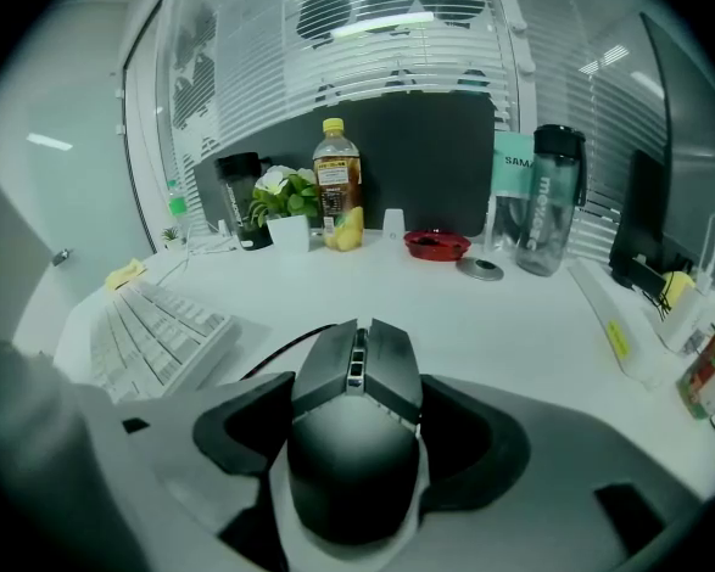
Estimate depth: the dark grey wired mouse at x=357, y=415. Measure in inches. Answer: 2.9 in
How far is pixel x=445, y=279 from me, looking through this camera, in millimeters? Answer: 207 mm
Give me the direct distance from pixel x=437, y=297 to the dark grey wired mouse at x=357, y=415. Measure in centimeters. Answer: 14.3 cm
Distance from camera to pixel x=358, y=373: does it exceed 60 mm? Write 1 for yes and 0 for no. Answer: 1
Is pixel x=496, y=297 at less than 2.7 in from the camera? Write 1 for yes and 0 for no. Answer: 0
